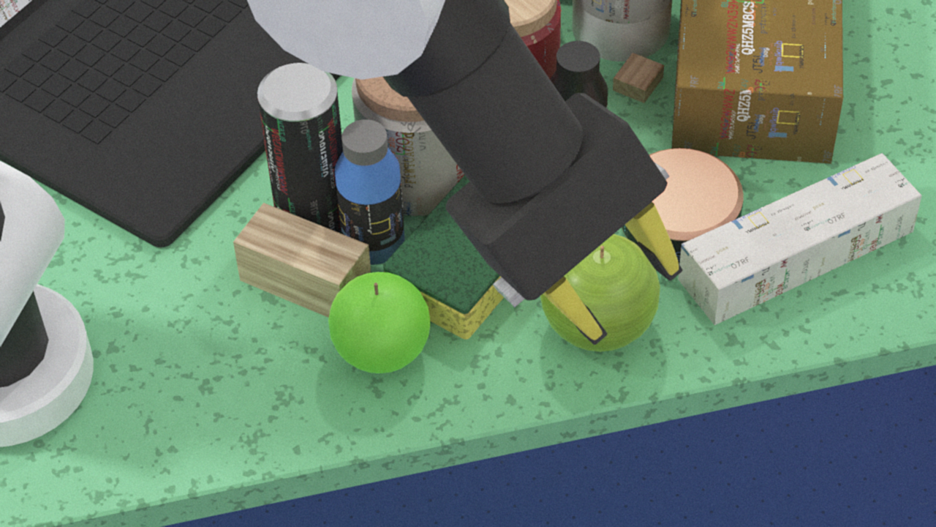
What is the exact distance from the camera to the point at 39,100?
1.470m

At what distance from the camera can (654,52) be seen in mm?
1506

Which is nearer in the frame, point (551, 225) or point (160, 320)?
point (551, 225)

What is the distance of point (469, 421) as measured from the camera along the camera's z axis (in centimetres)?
129.5

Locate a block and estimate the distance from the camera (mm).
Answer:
[638, 77], 1469 mm

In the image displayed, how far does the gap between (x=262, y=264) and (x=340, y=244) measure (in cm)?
5.5

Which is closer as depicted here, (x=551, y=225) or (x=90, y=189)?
(x=551, y=225)

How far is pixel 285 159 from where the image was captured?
1324 mm

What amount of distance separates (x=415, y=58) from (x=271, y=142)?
1.439 feet

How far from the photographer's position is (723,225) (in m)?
1.344

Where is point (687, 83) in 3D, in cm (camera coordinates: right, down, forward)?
(15.5, -12.7, 138.8)

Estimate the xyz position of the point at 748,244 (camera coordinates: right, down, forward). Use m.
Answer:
(0.190, -0.013, 1.333)

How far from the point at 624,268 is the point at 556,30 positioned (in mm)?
200

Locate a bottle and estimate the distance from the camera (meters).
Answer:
(370, 190), 1.321 meters

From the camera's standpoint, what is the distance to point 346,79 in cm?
149.5

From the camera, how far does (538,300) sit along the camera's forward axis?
135.8 centimetres

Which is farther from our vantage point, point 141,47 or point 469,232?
point 141,47

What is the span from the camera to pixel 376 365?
129.0 cm

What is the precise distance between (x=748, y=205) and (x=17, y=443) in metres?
0.534
